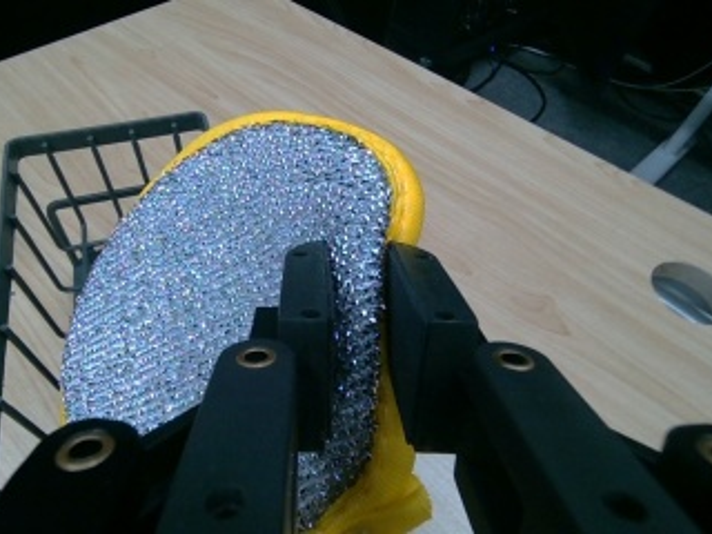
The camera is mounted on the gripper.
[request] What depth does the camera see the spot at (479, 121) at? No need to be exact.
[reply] Approximately 427 mm
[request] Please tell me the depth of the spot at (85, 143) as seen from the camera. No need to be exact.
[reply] Approximately 219 mm
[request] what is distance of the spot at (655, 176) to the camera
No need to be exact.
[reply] Approximately 1384 mm
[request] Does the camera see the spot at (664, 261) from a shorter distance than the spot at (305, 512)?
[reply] No
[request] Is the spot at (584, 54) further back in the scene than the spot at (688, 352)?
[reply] Yes
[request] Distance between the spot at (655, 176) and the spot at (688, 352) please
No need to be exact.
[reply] Approximately 1281 mm
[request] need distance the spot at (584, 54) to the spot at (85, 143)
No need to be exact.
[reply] Approximately 1577 mm
